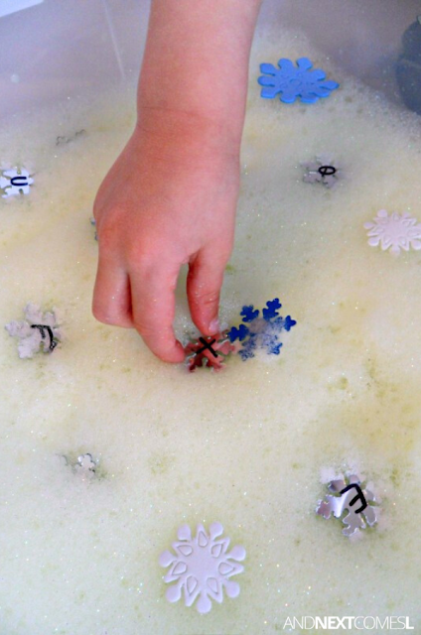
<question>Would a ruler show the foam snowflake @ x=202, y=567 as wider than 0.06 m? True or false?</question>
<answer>false</answer>
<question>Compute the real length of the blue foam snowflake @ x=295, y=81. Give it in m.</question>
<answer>0.05 m</answer>
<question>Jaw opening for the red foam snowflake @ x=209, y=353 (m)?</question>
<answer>0.02 m</answer>
